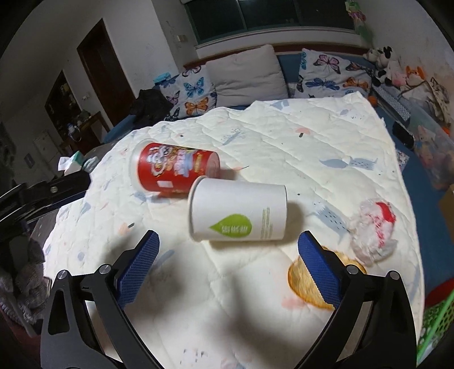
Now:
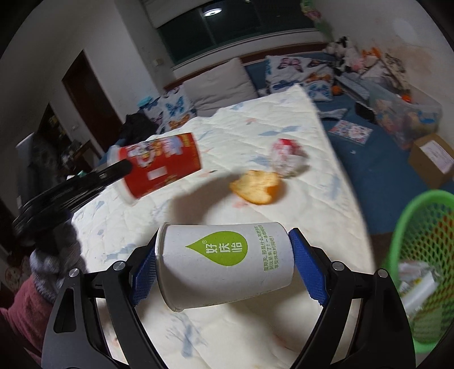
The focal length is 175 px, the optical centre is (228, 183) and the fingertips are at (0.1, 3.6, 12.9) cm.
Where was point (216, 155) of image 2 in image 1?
[253, 183]
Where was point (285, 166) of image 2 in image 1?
[374, 254]
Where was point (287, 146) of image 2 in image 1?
[388, 222]
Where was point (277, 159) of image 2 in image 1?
[371, 244]
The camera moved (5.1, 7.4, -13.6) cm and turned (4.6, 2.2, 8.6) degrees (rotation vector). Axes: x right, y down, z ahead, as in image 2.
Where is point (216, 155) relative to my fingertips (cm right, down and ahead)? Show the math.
Same point in image 1: (253, 183)
Lens distortion: small
With the camera's turn undone = (253, 183) rotated by (-4.6, -2.2, -8.6) degrees = (247, 194)
Disparity in y = 194 - 155 = 39 px
Pixels from centre = 194 - 183 = 11 px
Depth = (focal length * move down - pixels from centre * move ahead) / disparity = (175 * 7.4 - 11 * (-13.6)) / 39 = (1295 - (-149.6)) / 39 = 1444.6 / 39 = 37.0 cm
Right of the camera ~ -2.7 cm
Down from the camera ~ -6.0 cm
Offset = (right, down, depth) - fingertips = (-2.7, -6.0, 37.0) - (0.1, 3.6, 12.9) = (-2.8, -9.6, 24.1) cm
Is that point where the fingertips would close? no
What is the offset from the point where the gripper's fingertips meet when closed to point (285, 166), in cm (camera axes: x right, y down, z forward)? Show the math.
Same point in image 1: (374, 254)
Lens distortion: too large to triangulate
Estimated depth ~ 23.9 cm
Right of the camera ~ 8.0 cm
Down from the camera ~ -2.3 cm
Offset = (right, down, depth) - fingertips = (8.0, -2.3, 23.9) - (0.1, 3.6, 12.9) = (7.9, -5.9, 11.0) cm
Is that point where the fingertips would close? no
